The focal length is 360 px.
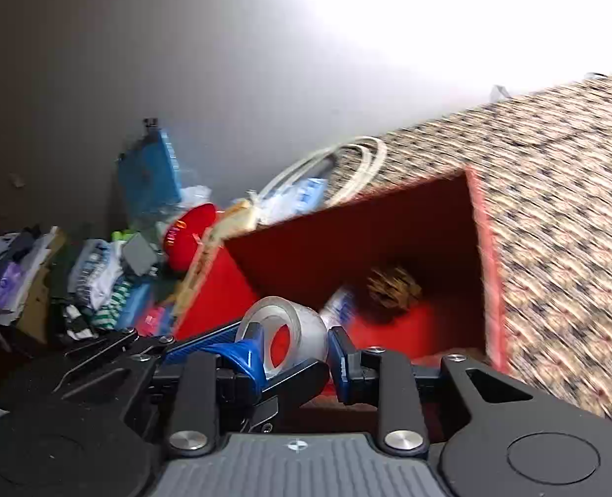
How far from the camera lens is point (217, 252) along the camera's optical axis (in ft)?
1.33

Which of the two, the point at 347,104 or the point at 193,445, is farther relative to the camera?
the point at 347,104

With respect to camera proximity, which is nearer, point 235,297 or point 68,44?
point 235,297

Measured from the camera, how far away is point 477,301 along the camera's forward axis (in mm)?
319

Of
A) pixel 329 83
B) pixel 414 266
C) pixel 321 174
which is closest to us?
pixel 414 266

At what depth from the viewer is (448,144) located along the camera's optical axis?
0.53 meters

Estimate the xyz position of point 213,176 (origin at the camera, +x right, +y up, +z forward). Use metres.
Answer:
(-0.225, 0.176, 0.873)

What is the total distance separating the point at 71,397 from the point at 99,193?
1205mm

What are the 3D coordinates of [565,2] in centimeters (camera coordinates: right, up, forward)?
(40.7, 38.0, 36.5)

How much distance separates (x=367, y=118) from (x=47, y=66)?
88.9cm

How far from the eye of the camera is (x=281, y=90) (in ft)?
2.17

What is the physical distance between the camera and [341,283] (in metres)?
0.41

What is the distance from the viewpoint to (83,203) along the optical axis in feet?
3.77

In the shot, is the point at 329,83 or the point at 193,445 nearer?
the point at 193,445

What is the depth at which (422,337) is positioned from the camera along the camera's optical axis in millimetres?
329

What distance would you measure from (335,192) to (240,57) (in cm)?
32.4

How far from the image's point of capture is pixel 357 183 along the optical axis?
561 mm

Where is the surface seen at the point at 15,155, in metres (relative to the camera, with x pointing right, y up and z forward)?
(-1.152, 0.369, 1.090)

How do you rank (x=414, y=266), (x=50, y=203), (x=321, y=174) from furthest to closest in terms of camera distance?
1. (x=50, y=203)
2. (x=321, y=174)
3. (x=414, y=266)

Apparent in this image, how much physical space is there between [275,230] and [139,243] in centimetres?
43.6

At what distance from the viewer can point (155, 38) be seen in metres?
0.64

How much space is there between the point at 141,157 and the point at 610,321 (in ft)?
3.10

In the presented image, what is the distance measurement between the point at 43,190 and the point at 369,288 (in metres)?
1.42
